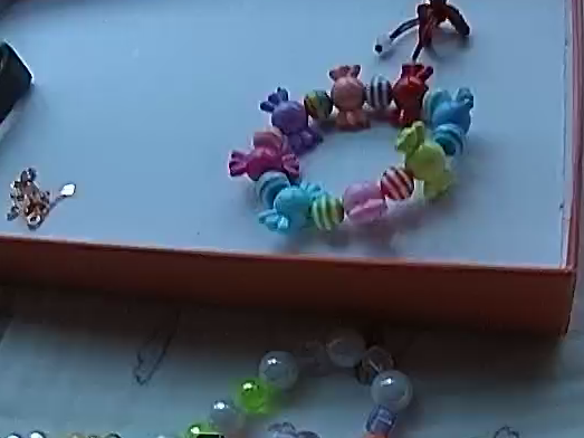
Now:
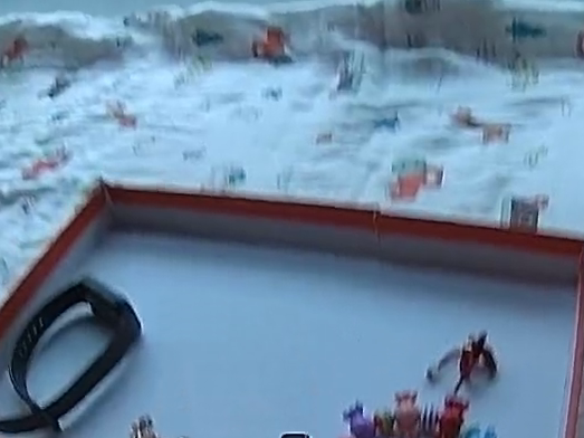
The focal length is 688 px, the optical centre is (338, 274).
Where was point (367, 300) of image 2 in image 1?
out of view
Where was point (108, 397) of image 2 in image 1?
out of view
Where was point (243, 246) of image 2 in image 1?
out of view
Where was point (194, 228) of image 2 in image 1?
out of view
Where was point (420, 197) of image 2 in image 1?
out of view
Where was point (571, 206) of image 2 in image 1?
out of view
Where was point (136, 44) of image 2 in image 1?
out of view
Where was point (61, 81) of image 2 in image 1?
out of view
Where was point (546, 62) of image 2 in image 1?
out of view
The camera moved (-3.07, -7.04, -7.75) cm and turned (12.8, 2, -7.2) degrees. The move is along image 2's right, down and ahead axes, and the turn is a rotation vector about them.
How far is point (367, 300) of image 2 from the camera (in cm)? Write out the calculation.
In image 1: out of view, so can't triangulate
Depth ≈ 36.2 cm
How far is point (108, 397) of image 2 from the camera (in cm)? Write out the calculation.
In image 1: out of view, so can't triangulate
Depth ≈ 33.3 cm
